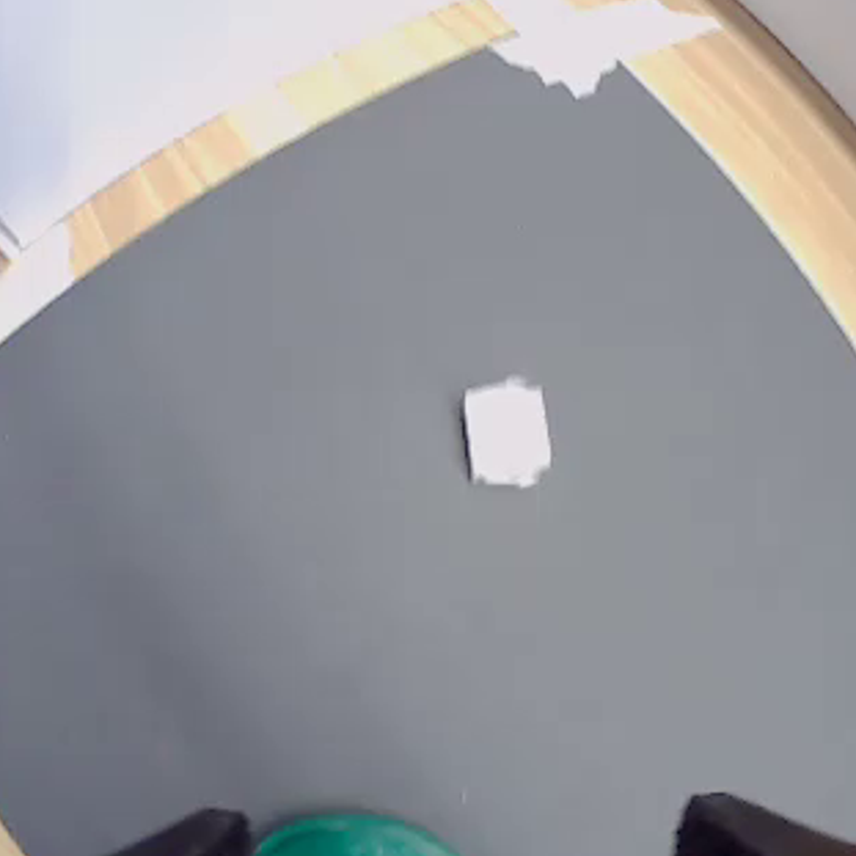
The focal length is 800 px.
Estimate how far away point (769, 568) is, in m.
0.247
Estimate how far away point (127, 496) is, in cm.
23.8
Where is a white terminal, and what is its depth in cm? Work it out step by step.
Position in the image: (507, 411)
Endpoints: (502, 384), (512, 486)
Size in the image = √((512 - 502)² + (486 - 384)²) = 102 px
True size ≈ 3.2 cm
Distance = focal length × true size / size in the image = 800 × 3.2 / 102 = 25.1 cm
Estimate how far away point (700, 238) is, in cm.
27.9
